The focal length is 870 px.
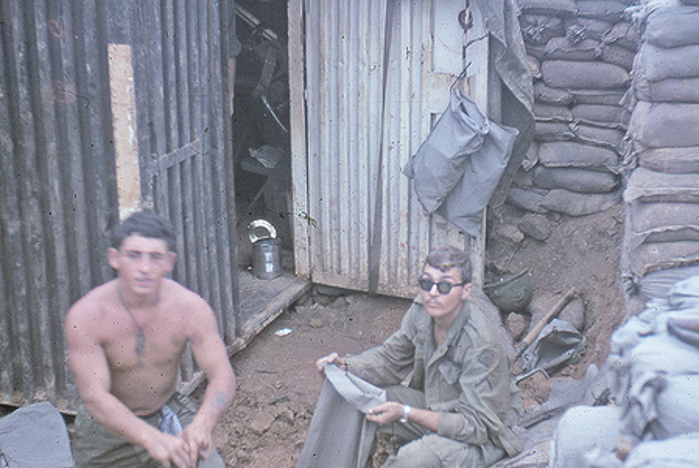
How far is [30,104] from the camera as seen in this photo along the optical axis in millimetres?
4522

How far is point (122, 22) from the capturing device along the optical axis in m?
4.32

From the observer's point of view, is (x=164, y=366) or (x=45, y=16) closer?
(x=164, y=366)

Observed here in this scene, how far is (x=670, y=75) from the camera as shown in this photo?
195 inches

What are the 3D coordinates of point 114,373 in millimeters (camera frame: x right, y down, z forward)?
(-937, 559, 3519)

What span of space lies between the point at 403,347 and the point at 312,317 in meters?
2.49

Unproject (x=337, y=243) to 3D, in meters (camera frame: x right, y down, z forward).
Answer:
(-0.10, 0.07, 6.87)

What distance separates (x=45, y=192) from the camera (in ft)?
15.2

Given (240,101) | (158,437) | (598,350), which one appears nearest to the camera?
(158,437)

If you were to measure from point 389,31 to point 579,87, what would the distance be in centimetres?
156

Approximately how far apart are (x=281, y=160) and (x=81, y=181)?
3.05 metres

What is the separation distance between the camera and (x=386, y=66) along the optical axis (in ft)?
20.6

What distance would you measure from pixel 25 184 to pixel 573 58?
13.3 feet

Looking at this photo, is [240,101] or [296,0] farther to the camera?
[240,101]

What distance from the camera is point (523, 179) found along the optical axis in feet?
22.9

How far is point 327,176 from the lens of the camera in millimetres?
6703

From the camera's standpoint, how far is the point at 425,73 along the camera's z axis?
20.3 ft

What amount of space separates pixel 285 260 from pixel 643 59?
11.5 feet

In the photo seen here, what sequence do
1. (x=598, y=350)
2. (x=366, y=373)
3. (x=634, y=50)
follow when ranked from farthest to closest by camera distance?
(x=634, y=50)
(x=598, y=350)
(x=366, y=373)

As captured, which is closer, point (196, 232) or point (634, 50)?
point (196, 232)

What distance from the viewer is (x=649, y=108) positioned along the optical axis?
502cm

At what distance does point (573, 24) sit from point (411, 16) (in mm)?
1332

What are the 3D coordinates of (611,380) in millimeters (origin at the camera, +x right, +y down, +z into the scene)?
(950, 532, 3119)
